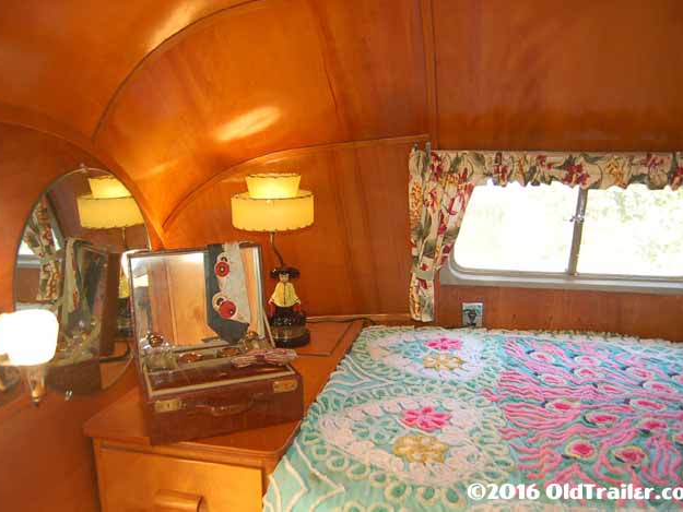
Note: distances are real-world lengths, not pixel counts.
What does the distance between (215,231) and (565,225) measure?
5.53ft

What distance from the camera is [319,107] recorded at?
2.35 m

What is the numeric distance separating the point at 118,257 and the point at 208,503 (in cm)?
88

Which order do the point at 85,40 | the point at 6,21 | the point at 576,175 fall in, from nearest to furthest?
the point at 6,21 → the point at 85,40 → the point at 576,175

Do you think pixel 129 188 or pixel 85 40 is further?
pixel 129 188

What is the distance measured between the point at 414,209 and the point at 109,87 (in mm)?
1383

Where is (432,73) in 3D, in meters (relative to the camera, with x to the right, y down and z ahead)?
(0.35, -0.71, 2.16)

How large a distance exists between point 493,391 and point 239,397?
3.11ft

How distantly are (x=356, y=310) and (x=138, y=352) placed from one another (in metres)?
1.22

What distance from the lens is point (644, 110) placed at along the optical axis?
2.22 m

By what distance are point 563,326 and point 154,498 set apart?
1.95 meters

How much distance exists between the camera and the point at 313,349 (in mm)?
2362

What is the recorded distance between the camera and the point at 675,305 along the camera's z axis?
101 inches

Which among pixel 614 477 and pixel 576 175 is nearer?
pixel 614 477

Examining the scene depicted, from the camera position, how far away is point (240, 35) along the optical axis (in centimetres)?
194

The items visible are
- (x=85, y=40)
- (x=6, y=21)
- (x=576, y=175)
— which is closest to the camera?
(x=6, y=21)

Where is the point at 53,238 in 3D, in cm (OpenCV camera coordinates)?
(-85, -5, 164)

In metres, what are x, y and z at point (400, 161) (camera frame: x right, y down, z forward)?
(0.27, -0.44, 2.56)

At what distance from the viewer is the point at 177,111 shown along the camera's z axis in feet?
6.86

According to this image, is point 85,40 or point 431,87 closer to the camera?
point 85,40

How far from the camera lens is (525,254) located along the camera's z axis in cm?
277

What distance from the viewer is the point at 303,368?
2.18 metres

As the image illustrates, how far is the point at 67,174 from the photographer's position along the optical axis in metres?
1.69
